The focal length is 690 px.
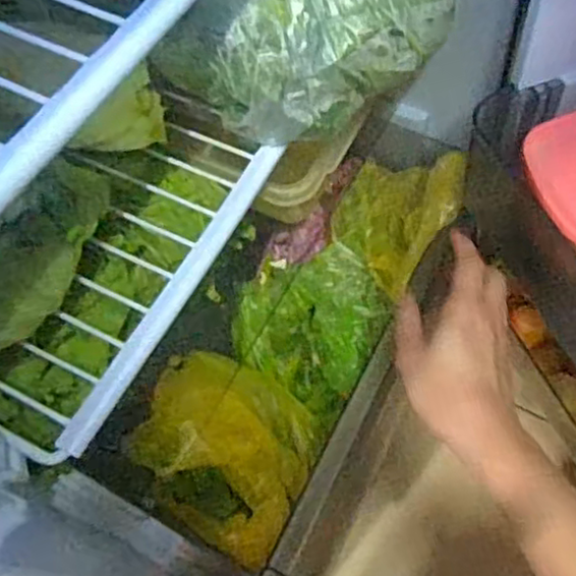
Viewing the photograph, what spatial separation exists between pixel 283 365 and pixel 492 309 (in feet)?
0.74

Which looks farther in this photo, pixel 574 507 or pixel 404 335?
pixel 404 335

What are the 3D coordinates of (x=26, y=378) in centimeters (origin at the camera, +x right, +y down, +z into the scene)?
(-16.2, 5.4, 45.6)

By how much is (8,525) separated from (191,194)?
0.24 m

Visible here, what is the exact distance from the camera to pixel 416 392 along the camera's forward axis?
1.446 feet

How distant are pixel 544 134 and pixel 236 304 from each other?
325 millimetres

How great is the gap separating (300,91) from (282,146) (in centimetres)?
5.0

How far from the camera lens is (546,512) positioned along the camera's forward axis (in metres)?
0.39

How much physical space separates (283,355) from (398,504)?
275mm

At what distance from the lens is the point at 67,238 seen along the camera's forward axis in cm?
36.9

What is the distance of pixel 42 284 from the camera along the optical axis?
37.8 cm

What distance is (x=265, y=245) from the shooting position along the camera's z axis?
656 mm

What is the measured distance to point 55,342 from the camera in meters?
0.47

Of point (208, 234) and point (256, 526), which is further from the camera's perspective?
point (256, 526)

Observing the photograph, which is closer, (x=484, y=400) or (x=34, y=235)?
(x=34, y=235)

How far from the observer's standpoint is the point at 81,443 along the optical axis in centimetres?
39.9

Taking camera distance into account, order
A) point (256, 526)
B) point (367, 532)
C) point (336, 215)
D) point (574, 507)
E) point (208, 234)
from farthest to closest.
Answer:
point (367, 532) > point (336, 215) > point (256, 526) > point (208, 234) > point (574, 507)

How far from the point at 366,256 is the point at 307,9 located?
31.5cm

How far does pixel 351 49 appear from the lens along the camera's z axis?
1.334ft

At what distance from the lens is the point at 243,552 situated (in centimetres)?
51.3

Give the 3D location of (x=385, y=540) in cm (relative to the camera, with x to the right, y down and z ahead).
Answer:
(10.9, 27.4, 77.9)

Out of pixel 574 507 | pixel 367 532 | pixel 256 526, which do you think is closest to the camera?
pixel 574 507

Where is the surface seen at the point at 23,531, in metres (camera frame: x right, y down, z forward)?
(-0.134, 0.123, 0.382)
